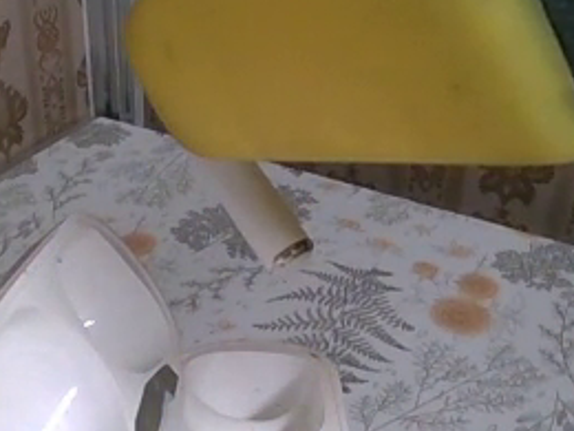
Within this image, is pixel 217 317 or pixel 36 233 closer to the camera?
pixel 217 317

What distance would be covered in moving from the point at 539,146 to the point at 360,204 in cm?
65.2

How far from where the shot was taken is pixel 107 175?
2.401 feet

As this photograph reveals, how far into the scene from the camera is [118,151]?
0.77 meters

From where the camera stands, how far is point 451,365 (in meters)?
0.54

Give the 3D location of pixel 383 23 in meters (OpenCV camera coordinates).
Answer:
(0.007, -0.014, 0.064)

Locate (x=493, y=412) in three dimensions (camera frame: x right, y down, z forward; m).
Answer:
(0.120, 0.116, 0.506)

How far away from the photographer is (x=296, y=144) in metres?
0.07

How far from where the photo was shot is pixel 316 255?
64.2 centimetres

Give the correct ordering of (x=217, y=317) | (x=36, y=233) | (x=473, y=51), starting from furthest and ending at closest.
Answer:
(x=36, y=233) → (x=217, y=317) → (x=473, y=51)

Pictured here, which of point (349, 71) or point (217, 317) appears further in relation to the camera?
point (217, 317)

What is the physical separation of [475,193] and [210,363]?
0.69 metres

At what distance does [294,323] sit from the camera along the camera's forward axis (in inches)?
22.31

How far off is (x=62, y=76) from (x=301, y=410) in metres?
0.78

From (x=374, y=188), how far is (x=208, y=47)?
29.06 inches

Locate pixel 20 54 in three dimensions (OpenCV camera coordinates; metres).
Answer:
(-0.238, -0.144, 0.766)

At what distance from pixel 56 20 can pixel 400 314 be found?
0.44 metres

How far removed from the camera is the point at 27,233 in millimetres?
643

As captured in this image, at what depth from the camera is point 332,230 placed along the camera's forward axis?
2.207 feet

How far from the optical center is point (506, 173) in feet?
2.45

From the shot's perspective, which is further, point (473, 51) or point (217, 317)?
point (217, 317)

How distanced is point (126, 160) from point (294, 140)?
0.70m

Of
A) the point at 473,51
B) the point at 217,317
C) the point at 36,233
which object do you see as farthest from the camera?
the point at 36,233
